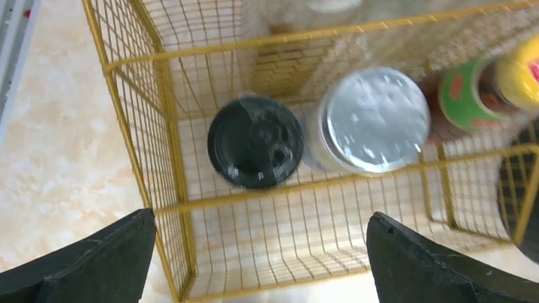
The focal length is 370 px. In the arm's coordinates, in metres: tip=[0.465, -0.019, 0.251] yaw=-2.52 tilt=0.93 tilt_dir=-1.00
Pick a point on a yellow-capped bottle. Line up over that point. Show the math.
Yellow-capped bottle: at (531, 79)
Going straight down, the gripper lands at: (242, 205)
Offset right in the picture ≈ 0.120 m
Offset up in the picture ≈ 0.061 m
Picture right, in the arm's axes = (cos(yaw), sin(yaw)) = (cos(-2.52), sin(-2.52)) = (-0.813, -0.582)
Picture up, in the arm's axes = (-sin(yaw), cos(yaw)) = (0.582, -0.813)
Move = offset right × picture right + offset up × picture up = 0.120 × (-0.813, -0.582) + 0.061 × (0.582, -0.813) = (-0.062, -0.119) m
Goal = tip + move = (0.465, -0.019) + (-0.062, -0.119) = (0.403, -0.138) m
Length of the move = √((-0.062)² + (-0.119)²) = 0.134 m
Lined up already (within 0.02 m)? 0.134 ≥ 0.02, so no
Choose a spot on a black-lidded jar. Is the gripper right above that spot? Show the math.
Black-lidded jar: at (254, 131)
Going straight down, the gripper lands at: (242, 205)
Offset right in the picture ≈ 0.004 m
Offset up in the picture ≈ 0.050 m
Picture right, in the arm's axes = (cos(yaw), sin(yaw)) = (cos(-2.52), sin(-2.52)) = (-0.813, -0.582)
Picture up, in the arm's axes = (-sin(yaw), cos(yaw)) = (0.582, -0.813)
Move = offset right × picture right + offset up × picture up = 0.004 × (-0.813, -0.582) + 0.050 × (0.582, -0.813) = (0.026, -0.043) m
Goal = tip + move = (0.465, -0.019) + (0.026, -0.043) = (0.491, -0.062) m
Length of the move = √(0.026² + (-0.043)²) = 0.050 m
Lined up (within 0.02 m)? 0.050 ≥ 0.02, so no
